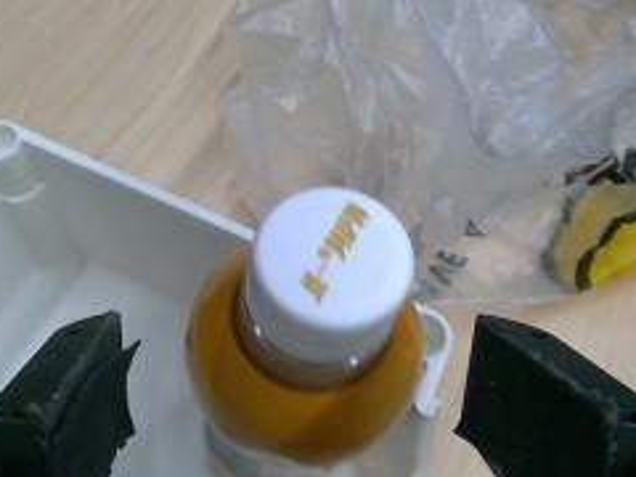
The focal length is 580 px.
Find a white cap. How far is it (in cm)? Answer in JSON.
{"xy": [329, 274], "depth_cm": 10.1}
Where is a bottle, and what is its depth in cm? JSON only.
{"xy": [306, 324], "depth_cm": 10.0}
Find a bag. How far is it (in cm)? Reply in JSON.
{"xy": [549, 125], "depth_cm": 24.6}
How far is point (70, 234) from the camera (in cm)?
26.8
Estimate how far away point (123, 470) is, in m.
0.25
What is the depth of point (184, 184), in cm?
30.8
